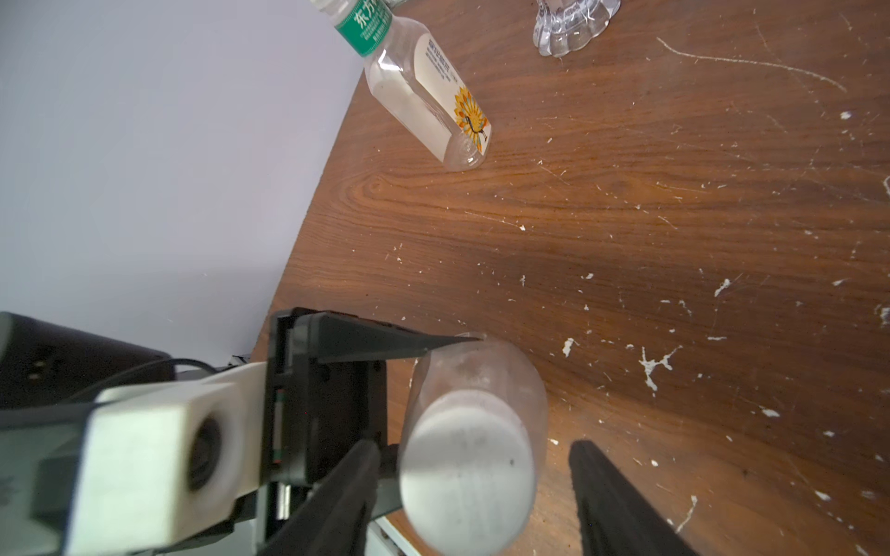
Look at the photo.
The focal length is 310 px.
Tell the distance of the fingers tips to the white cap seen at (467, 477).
Approximately 0.4 inches.
